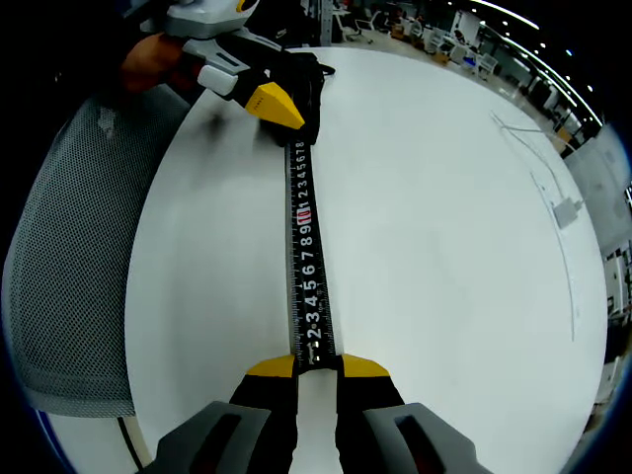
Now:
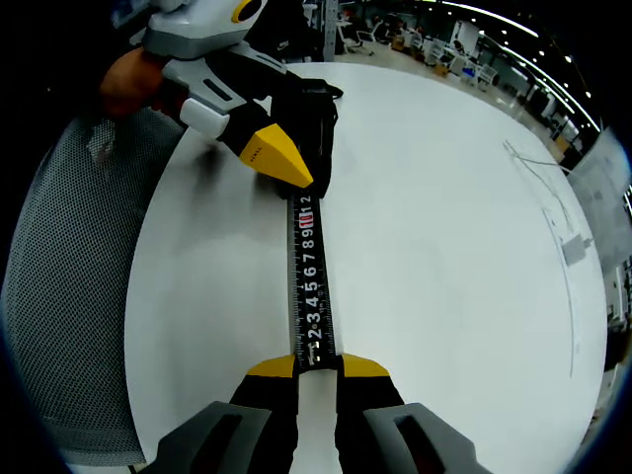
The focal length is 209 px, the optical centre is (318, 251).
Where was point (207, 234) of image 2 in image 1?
[211, 182]
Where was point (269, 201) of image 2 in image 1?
[267, 158]
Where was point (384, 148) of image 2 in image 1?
[371, 115]
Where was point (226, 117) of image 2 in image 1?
[235, 77]
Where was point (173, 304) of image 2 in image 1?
[175, 242]
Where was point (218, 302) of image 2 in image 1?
[217, 235]
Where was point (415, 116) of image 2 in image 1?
[404, 92]
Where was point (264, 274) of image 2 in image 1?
[259, 209]
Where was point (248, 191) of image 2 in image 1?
[248, 148]
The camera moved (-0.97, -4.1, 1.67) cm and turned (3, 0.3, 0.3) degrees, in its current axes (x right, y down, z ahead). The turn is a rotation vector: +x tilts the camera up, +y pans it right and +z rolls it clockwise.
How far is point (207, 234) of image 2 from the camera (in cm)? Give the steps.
Match in image 1: (211, 182)
Lens distortion: too large to triangulate
Estimated depth ≈ 15.6 cm
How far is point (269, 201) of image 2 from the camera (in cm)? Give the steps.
Match in image 1: (267, 158)
Lens distortion: too large to triangulate
Estimated depth ≈ 16.9 cm
